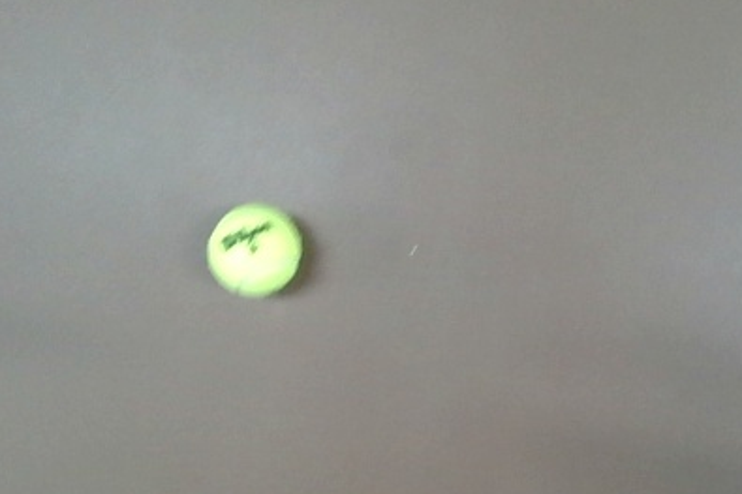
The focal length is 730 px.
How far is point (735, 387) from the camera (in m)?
0.60
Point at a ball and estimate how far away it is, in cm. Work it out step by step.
Position in the image: (254, 248)
Endpoints: (235, 291), (276, 209)
Apparent span = √((276 − 235)² + (291 − 209)²) = 92 px
True span ≈ 7.0 cm
Distance = focal length × true span ÷ apparent span = 730 × 7.0 ÷ 92 = 55.5 cm
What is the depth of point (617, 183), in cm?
58.6
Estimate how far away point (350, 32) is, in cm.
57.9
